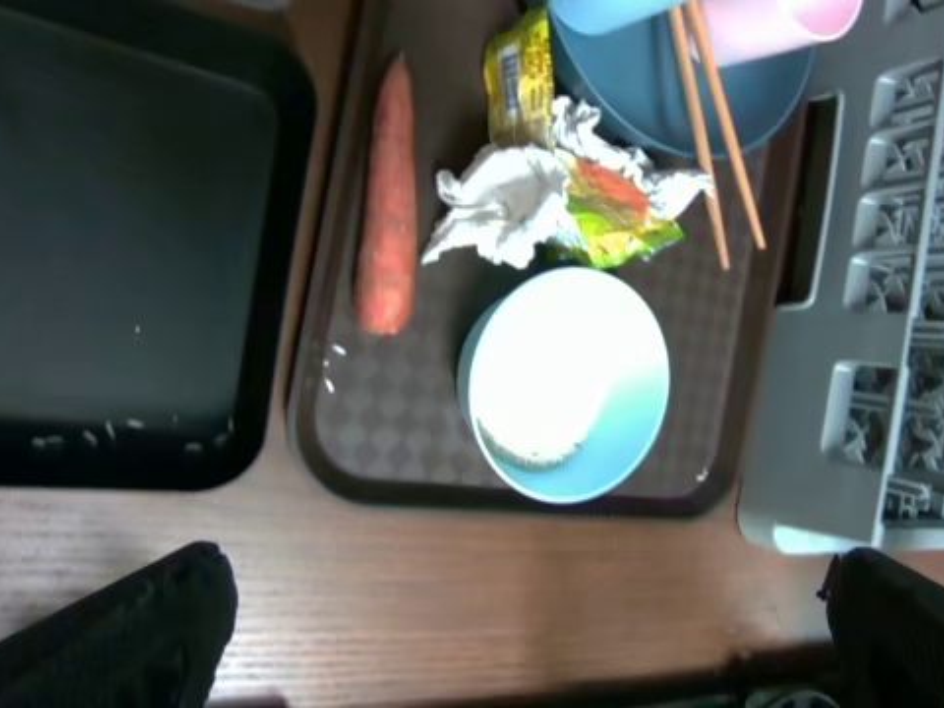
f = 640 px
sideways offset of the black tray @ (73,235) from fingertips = left by 18.5 centimetres
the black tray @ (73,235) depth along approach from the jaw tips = 18.1 centimetres
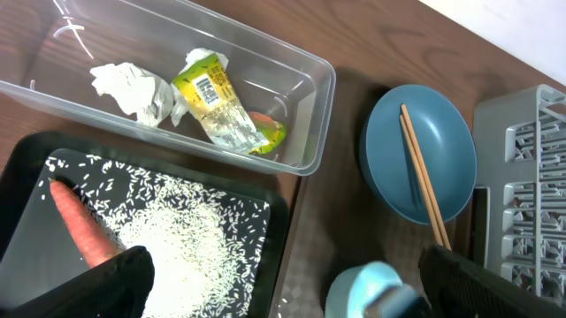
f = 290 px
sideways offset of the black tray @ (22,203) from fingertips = left by 25.9 centimetres
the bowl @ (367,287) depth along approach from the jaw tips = 15.4 centimetres
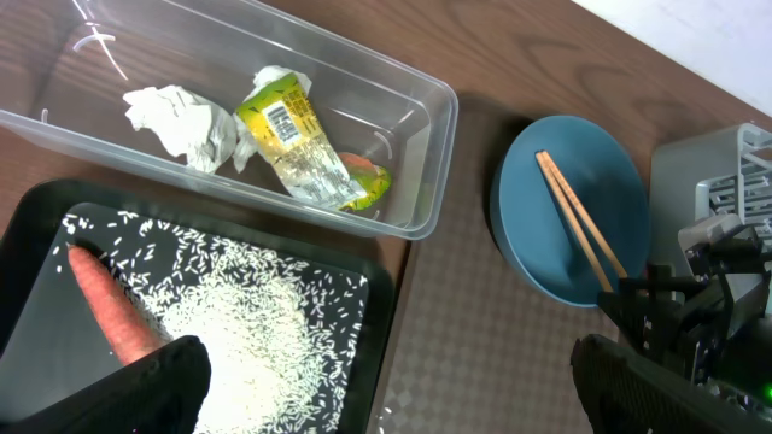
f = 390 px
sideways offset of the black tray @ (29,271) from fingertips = left by 26.1 centimetres
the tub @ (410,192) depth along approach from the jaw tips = 25.1 centimetres
